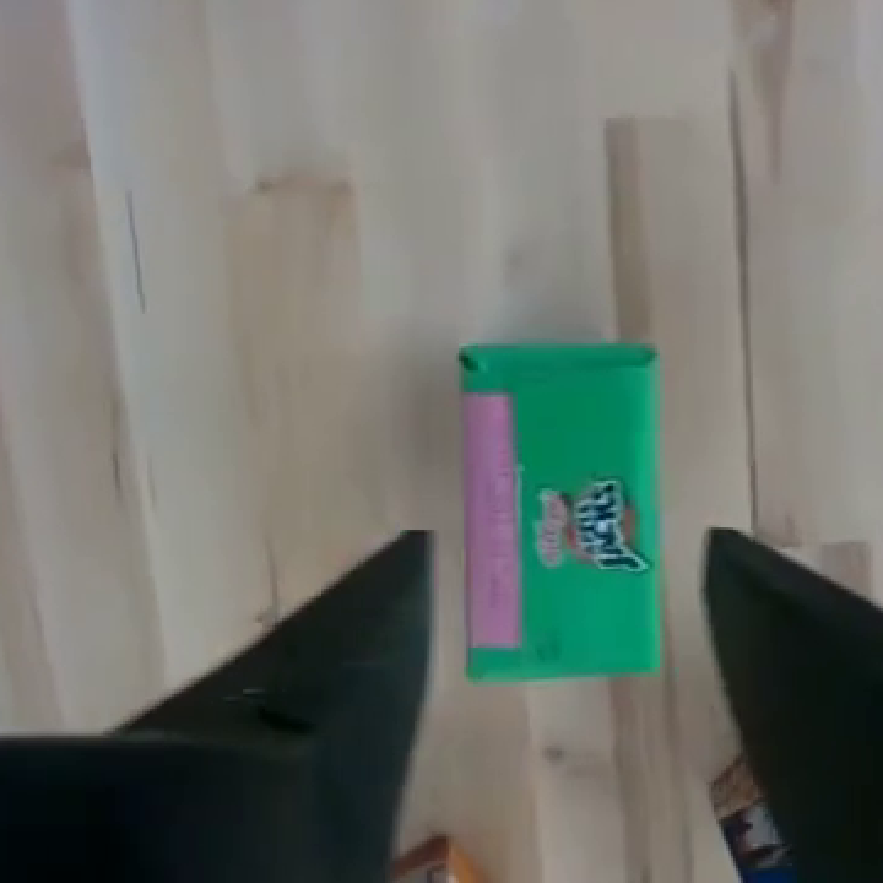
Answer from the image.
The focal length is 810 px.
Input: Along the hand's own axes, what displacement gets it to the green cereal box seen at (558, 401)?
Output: Left by 0.2 cm / up by 0.5 cm / forward by 6.0 cm
